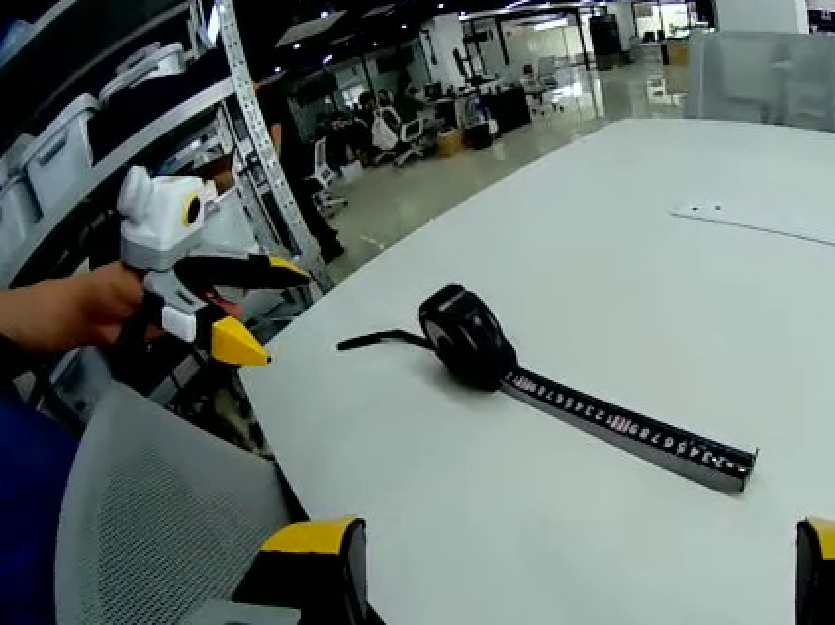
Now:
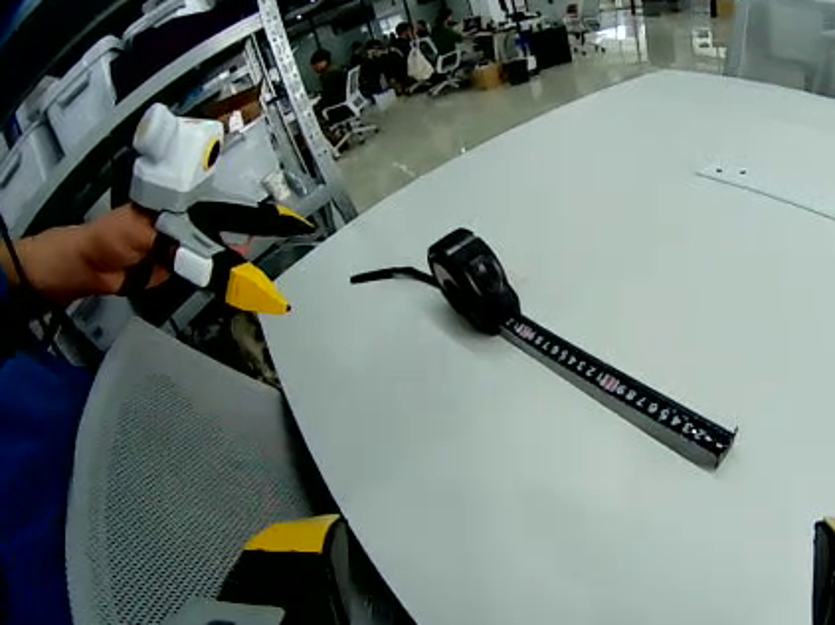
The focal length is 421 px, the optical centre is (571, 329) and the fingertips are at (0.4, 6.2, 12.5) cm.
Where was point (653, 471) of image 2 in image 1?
[669, 501]
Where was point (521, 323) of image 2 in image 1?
[520, 375]
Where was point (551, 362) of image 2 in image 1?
[555, 411]
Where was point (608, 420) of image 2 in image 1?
[620, 458]
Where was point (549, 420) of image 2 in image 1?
[560, 467]
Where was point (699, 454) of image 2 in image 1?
[722, 481]
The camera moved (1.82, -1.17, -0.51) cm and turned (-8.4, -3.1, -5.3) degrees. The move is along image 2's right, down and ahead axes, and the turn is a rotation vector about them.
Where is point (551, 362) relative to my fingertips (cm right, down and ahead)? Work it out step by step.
Same point in image 1: (555, 411)
Lens distortion: small
Corrected for the turn = (555, 411) rotated by (8.4, 3.1, 5.3) degrees = (573, 348)
Disparity in x = 573 - 551 = 22 px
Pixels from centre = 573 - 571 = 2 px
Depth = (focal length * move right - pixels from centre * move ahead) / disparity = (421 * 1.82 - 2 * (-0.51)) / 22 = (766.22 - (-1.02)) / 22 = 767.24 / 22 = 34.9 cm
Right of the camera = (x - centre x) * depth / focal length = (551 - 571) * 34.9 / 421 = -1.7 cm
Down from the camera = (y - centre y) * depth / focal length = (362 - 329) * 34.9 / 421 = 2.7 cm
Offset = (right, down, depth) - fingertips = (-1.7, 2.7, 34.9) - (0.4, 6.2, 12.5) = (-2.1, -3.5, 22.4) cm
Between the fingers? no
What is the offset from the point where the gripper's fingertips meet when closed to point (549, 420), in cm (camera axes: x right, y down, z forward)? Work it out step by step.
Same point in image 1: (560, 467)
Lens distortion: small
Corrected for the turn = (560, 467) rotated by (8.4, 3.1, 5.3) degrees = (573, 401)
Disparity in x = 573 - 549 = 24 px
Pixels from centre = 573 - 571 = 2 px
Depth = (focal length * move right - pixels from centre * move ahead) / disparity = (421 * 1.82 - 2 * (-0.51)) / 24 = (766.22 - (-1.02)) / 24 = 767.24 / 24 = 32.0 cm
Right of the camera ≈ -1.7 cm
Down from the camera ≈ 7.1 cm
Offset = (right, down, depth) - fingertips = (-1.7, 7.1, 32.0) - (0.4, 6.2, 12.5) = (-2.1, 0.9, 19.5) cm
Between the fingers? no
